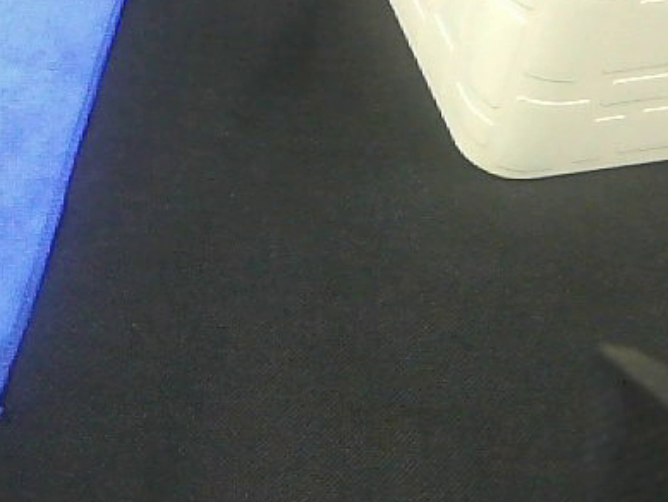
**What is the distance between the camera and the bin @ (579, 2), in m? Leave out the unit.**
0.355

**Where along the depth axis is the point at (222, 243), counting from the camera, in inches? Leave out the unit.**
16.9

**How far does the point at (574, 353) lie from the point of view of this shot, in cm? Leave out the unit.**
41.2

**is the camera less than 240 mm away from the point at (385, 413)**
No.

